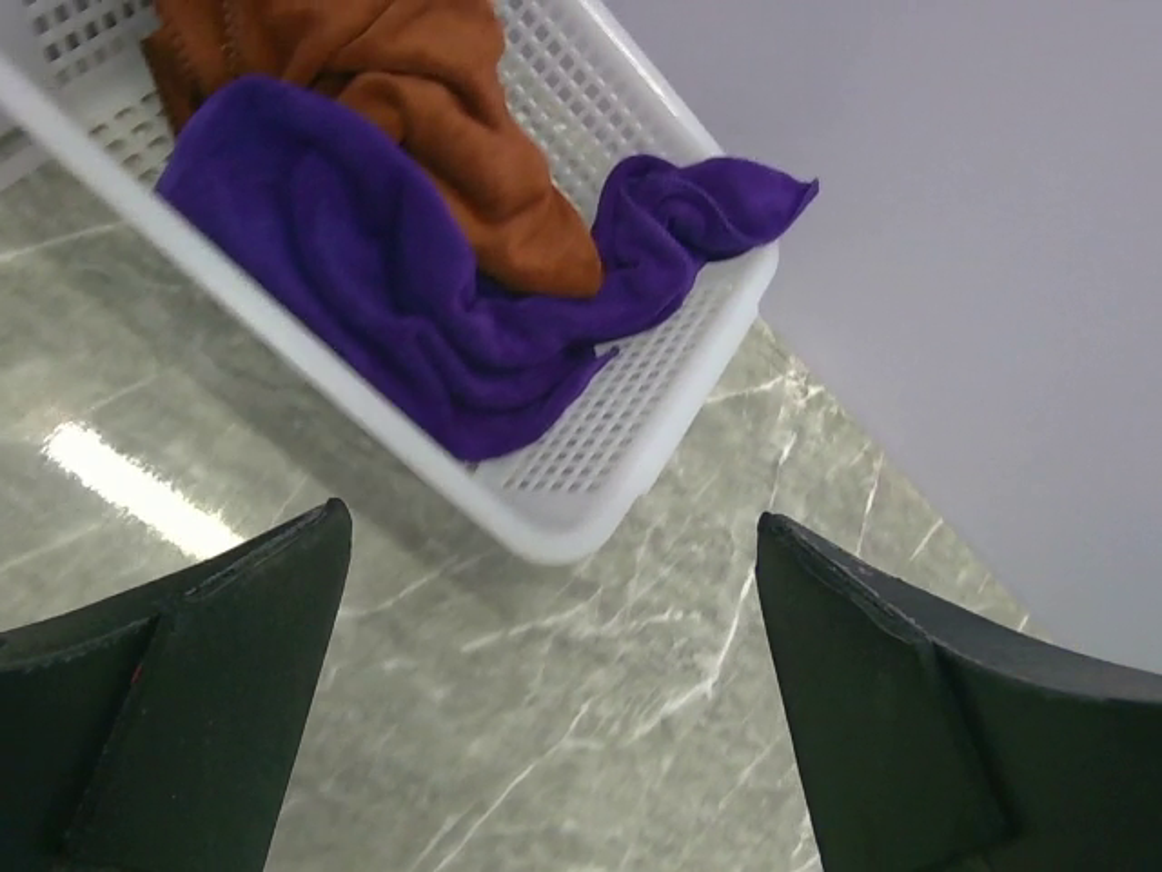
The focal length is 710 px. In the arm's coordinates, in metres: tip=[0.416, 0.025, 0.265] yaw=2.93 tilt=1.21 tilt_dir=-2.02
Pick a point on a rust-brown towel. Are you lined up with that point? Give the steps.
Rust-brown towel: at (409, 64)
Going straight down, the gripper lands at: (302, 583)
Error right in the image ≈ 0.001 m
Error up in the image ≈ 0.230 m
Image right, in the arm's axes = (cos(yaw), sin(yaw)) = (cos(2.93), sin(2.93)) = (-0.978, 0.210)
Image up, in the arm's axes = (-sin(yaw), cos(yaw)) = (-0.210, -0.978)
Move = error right · image right + error up · image up = 0.001 · (-0.978, 0.210) + 0.230 · (-0.210, -0.978) = (-0.049, -0.225) m
New position = tip + move = (0.416, 0.025) + (-0.049, -0.225) = (0.367, -0.200) m
Distance to move = √((-0.049)² + (-0.225)²) = 0.230 m
Lined up (within 0.02 m)? 0.230 ≥ 0.02, so no
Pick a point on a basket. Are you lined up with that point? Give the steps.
Basket: at (594, 104)
Going straight down, the gripper lands at: (302, 583)
Error right in the image ≈ 0.116 m
Error up in the image ≈ 0.275 m
Image right, in the arm's axes = (cos(yaw), sin(yaw)) = (cos(2.93), sin(2.93)) = (-0.978, 0.210)
Image up, in the arm's axes = (-sin(yaw), cos(yaw)) = (-0.210, -0.978)
Move = error right · image right + error up · image up = 0.116 · (-0.978, 0.210) + 0.275 · (-0.210, -0.978) = (-0.171, -0.245) m
New position = tip + move = (0.416, 0.025) + (-0.171, -0.245) = (0.245, -0.220) m
Distance to move = √((-0.171)² + (-0.245)²) = 0.299 m
Lined up (within 0.02 m)? 0.299 ≥ 0.02, so no
